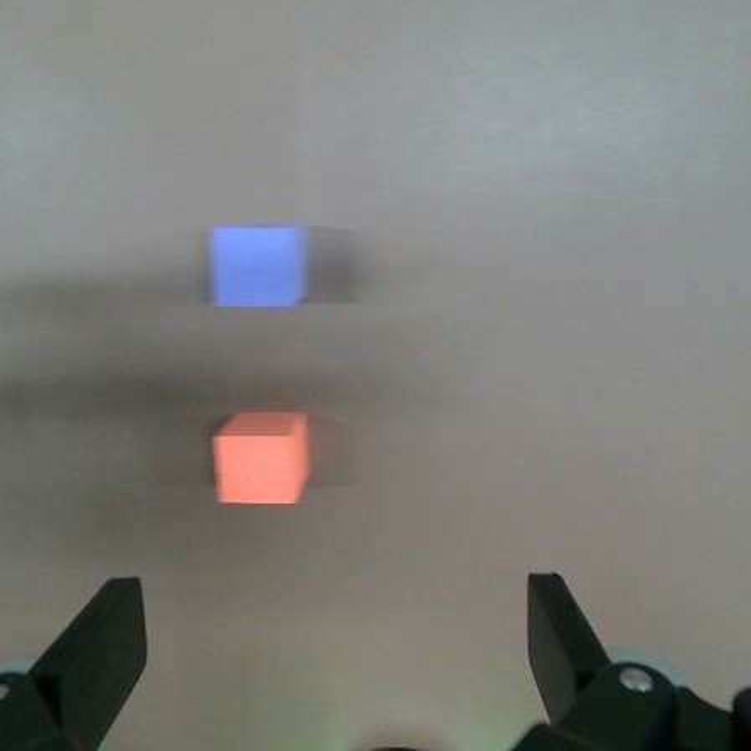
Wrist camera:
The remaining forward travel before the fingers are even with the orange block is 36.2 cm.
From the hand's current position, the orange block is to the left.
